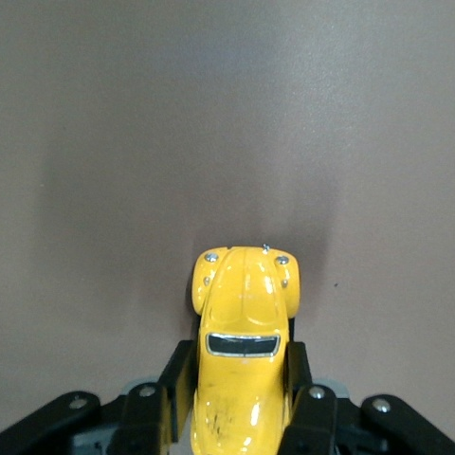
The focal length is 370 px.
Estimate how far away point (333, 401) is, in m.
0.113
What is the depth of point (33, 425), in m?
0.100
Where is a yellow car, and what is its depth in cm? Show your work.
Location: (245, 286)
Opposite edges: (198, 349), (284, 350)
Size in the image = √((284 - 198)² + (350 - 349)²) = 86 px
Real size ≈ 3.5 cm
Distance from the camera = focal length · real size / size in the image = 370 · 3.5 / 86 = 15.1 cm
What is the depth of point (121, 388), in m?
0.170
